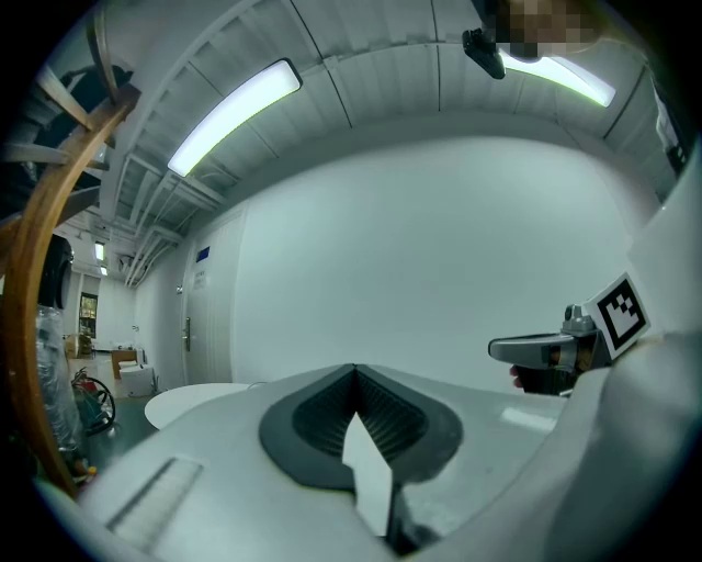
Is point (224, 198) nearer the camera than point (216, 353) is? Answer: no
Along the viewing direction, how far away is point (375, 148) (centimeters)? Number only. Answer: 86.8
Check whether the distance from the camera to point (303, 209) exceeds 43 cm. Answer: yes
